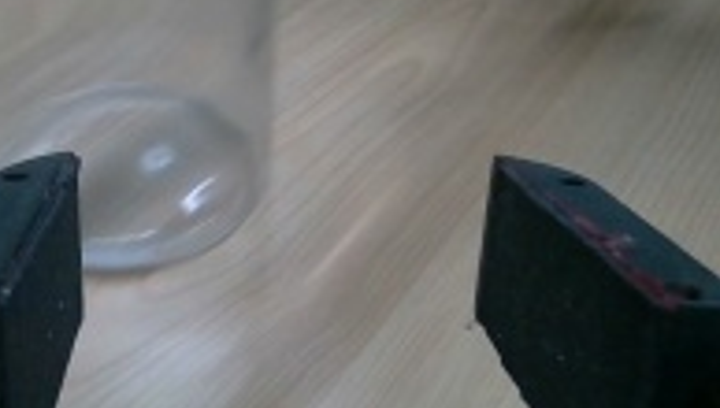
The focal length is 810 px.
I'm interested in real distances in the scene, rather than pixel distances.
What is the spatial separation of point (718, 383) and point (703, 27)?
24.6 cm

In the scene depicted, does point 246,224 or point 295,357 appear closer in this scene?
point 295,357

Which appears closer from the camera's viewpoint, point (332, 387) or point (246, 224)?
point (332, 387)

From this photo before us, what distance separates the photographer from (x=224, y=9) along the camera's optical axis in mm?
152

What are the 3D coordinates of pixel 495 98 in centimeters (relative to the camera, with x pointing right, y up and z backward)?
(3.9, 3.2, -25.2)

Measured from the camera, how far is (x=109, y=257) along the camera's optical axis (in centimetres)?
17.9

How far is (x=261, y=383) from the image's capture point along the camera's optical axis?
16.7 cm

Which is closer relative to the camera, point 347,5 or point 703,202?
point 703,202

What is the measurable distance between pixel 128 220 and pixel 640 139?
0.486 feet

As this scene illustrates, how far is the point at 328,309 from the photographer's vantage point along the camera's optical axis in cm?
18.4

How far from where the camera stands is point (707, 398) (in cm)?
7.7

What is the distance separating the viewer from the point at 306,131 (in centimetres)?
23.1

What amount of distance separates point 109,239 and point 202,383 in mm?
39

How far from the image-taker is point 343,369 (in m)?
0.173

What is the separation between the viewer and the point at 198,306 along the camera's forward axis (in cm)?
17.9

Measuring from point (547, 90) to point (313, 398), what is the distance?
13.4cm

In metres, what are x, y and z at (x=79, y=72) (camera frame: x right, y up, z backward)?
(-0.054, 0.025, -0.147)
